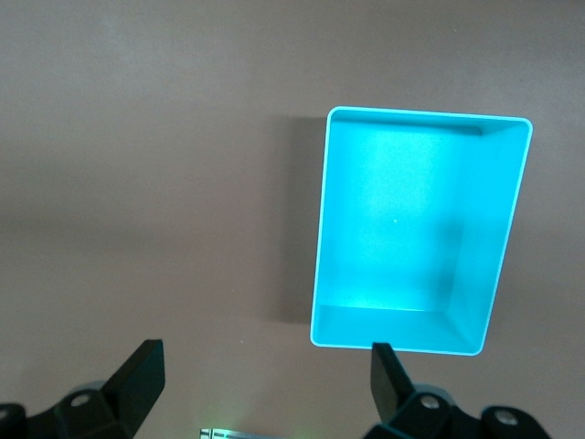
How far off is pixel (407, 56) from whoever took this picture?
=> 48.7 centimeters
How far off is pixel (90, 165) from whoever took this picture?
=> 53.9 centimeters
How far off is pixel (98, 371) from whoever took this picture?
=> 63.6 centimeters
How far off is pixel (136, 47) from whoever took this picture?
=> 49.4 centimeters
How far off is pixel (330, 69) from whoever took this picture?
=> 49.4 centimeters
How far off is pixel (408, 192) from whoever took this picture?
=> 53.3 centimeters
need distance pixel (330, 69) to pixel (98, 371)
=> 65.0 centimeters
